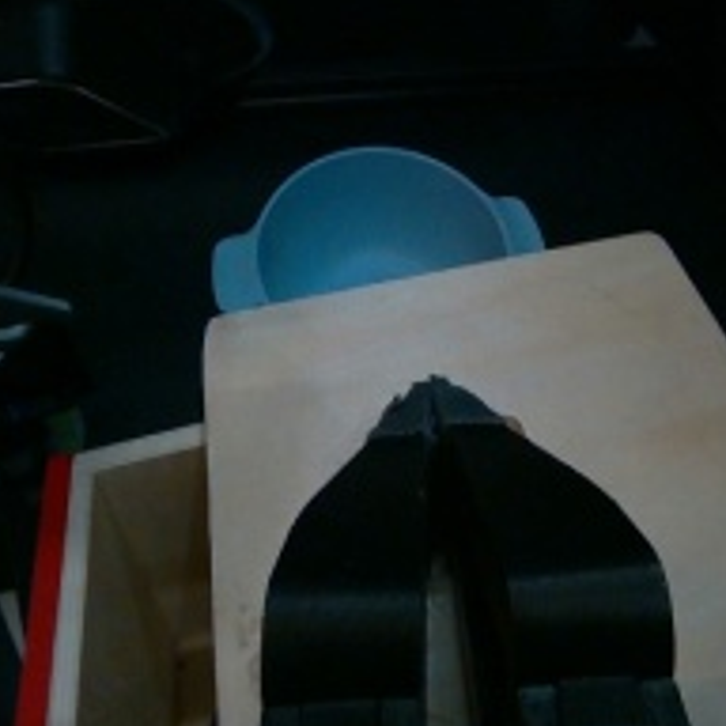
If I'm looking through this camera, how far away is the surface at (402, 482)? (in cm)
9.7
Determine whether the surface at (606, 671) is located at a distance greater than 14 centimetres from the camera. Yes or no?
No
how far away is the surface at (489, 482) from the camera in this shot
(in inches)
3.8
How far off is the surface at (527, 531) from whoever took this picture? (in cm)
8.3
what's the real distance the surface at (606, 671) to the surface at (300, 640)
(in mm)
37
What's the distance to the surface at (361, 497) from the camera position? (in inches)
3.7
